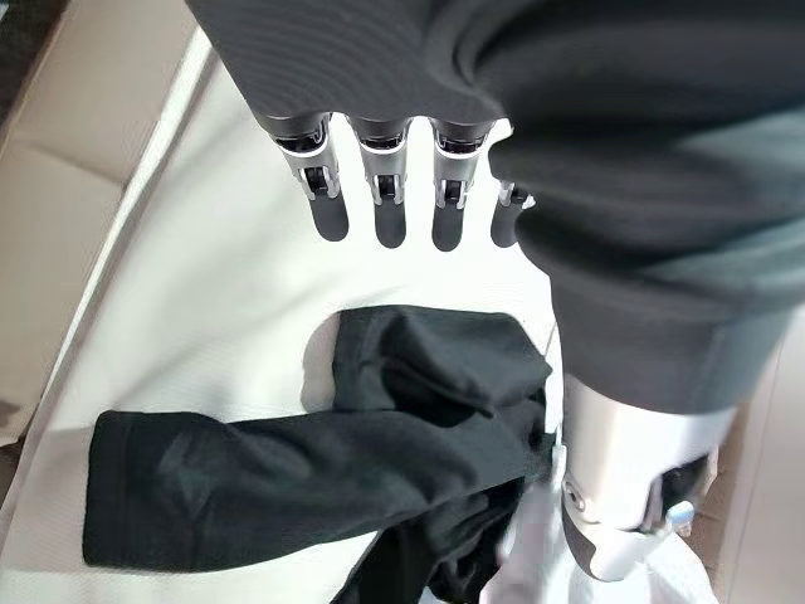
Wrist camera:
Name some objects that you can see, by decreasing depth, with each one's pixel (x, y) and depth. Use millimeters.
cardboard box: [81, 125], 298 mm
black garment: [433, 408], 296 mm
black garment: [659, 145], 45 mm

